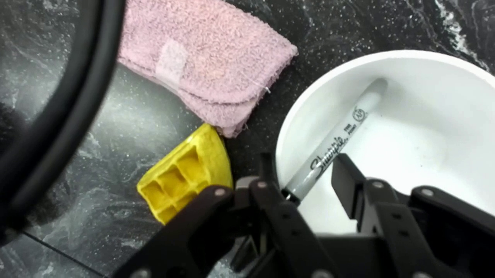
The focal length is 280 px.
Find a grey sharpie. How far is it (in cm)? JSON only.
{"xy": [330, 150], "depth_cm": 15.9}
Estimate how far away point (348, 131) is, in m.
0.160
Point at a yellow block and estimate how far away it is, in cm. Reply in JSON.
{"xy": [185, 175], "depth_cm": 19.8}
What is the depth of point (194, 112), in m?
0.206
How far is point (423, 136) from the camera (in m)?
0.176
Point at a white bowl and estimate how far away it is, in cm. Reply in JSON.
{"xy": [425, 135], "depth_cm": 17.5}
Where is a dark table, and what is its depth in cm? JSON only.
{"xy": [337, 30], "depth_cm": 18.1}
